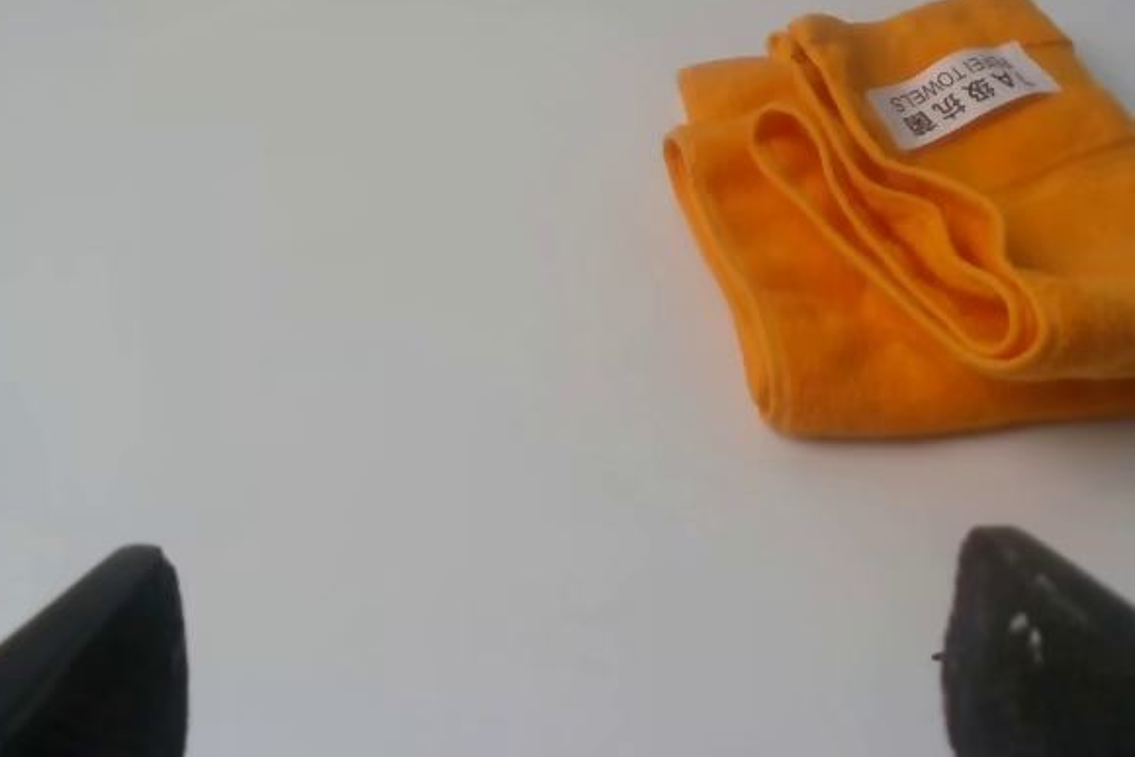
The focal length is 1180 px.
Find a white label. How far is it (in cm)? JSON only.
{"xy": [971, 83], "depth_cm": 47.1}
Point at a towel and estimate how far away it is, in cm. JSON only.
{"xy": [907, 188], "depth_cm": 43.3}
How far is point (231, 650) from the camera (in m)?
0.402
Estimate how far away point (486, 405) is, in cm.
45.9
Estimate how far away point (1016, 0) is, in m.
0.506
